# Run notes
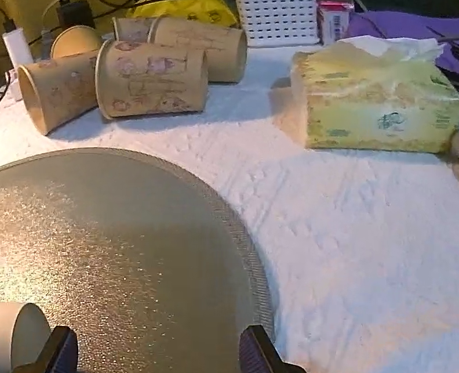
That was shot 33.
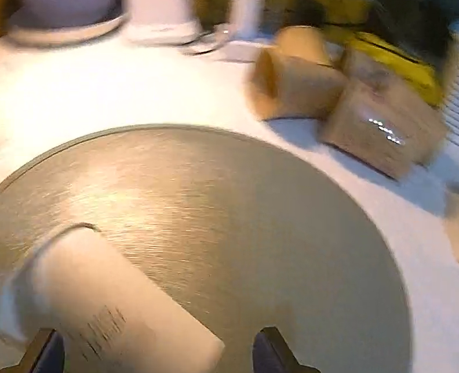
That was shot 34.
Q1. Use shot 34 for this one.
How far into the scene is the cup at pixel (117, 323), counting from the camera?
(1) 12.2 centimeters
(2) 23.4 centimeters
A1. (1) 12.2 centimeters

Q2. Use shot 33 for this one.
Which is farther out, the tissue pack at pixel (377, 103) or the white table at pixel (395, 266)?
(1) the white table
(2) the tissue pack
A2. (2) the tissue pack

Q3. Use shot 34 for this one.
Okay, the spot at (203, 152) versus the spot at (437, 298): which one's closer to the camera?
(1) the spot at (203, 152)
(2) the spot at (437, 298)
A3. (2) the spot at (437, 298)

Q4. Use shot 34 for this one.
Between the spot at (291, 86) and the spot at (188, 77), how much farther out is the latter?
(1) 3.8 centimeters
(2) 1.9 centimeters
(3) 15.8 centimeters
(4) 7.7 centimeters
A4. (4) 7.7 centimeters

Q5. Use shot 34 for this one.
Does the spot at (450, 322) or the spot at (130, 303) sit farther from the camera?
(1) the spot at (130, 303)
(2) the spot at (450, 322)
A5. (2) the spot at (450, 322)

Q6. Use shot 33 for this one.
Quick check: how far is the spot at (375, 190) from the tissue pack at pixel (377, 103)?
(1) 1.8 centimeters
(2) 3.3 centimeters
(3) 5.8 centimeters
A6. (3) 5.8 centimeters

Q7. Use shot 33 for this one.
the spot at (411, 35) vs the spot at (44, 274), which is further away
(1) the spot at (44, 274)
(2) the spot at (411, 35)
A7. (2) the spot at (411, 35)

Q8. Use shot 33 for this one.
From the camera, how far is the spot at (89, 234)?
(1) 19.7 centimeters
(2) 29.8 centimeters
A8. (1) 19.7 centimeters

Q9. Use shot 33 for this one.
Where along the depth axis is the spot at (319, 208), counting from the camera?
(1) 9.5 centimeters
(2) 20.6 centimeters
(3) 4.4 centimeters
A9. (2) 20.6 centimeters

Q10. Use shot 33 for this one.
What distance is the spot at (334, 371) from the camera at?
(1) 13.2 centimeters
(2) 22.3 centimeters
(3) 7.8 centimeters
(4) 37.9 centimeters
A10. (1) 13.2 centimeters

